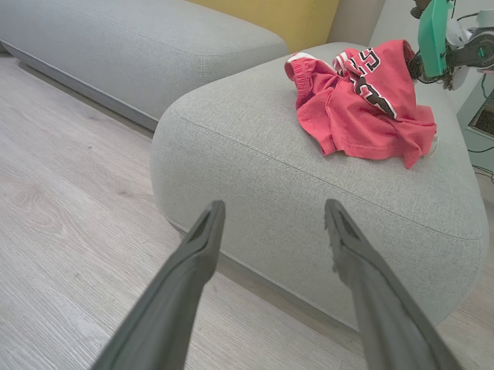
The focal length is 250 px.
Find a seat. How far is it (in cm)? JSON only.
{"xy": [262, 149], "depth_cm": 35.9}
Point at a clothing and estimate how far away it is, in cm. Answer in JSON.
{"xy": [360, 108], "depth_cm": 34.3}
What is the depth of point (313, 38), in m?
1.087
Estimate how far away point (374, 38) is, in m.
1.302
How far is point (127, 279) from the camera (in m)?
0.504
